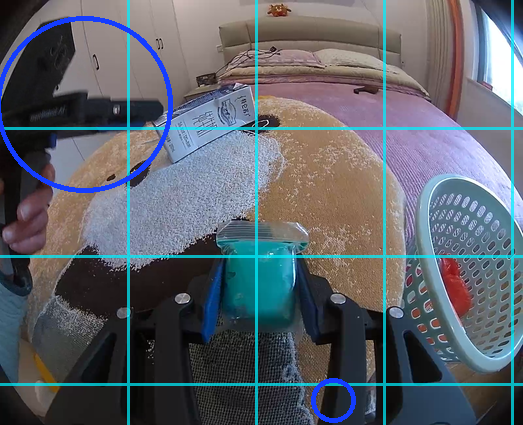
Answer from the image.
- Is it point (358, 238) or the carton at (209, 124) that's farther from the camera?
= carton at (209, 124)
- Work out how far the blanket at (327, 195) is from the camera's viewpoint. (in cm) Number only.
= 15.9
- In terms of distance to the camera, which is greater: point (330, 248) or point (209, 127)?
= point (209, 127)
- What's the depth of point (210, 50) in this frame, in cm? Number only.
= 167.7
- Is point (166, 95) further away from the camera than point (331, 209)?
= Yep
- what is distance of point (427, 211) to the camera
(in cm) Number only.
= 15.3
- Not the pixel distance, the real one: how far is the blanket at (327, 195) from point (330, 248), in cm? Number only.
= 4.9
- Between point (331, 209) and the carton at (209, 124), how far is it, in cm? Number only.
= 18.0
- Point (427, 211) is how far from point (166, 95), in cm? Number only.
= 210.9
